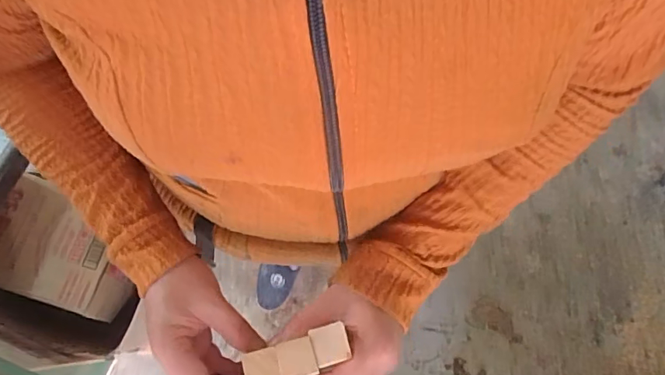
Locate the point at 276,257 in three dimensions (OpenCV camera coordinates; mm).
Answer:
(-57, 69, 471)

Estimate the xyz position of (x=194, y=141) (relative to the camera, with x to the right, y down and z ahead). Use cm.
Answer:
(-7.1, -2.3, 24.0)

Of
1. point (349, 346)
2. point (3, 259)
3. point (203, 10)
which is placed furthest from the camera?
point (3, 259)

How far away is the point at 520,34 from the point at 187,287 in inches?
10.45

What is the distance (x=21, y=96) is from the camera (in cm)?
34.0

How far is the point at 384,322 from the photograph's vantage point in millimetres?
349

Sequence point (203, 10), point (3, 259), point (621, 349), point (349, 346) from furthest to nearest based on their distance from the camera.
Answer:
1. point (621, 349)
2. point (3, 259)
3. point (349, 346)
4. point (203, 10)

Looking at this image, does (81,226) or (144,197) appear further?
(81,226)

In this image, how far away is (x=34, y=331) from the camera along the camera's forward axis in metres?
0.903

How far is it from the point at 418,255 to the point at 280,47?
221 mm

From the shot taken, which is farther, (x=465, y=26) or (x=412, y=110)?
(x=412, y=110)

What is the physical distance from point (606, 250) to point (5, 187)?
1.438 metres

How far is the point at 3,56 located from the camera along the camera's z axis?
1.045 ft

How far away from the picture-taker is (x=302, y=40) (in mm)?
198

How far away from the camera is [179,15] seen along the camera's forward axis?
0.203 meters

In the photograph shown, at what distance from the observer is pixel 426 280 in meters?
0.376

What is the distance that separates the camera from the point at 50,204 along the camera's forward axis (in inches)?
36.45

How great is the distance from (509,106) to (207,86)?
139mm

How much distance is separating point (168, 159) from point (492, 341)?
48.91 inches

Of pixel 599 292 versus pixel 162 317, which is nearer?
pixel 162 317

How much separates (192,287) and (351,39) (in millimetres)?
229

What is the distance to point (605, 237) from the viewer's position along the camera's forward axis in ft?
4.671

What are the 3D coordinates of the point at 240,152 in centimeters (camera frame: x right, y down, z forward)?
(-4.8, -1.8, 24.4)
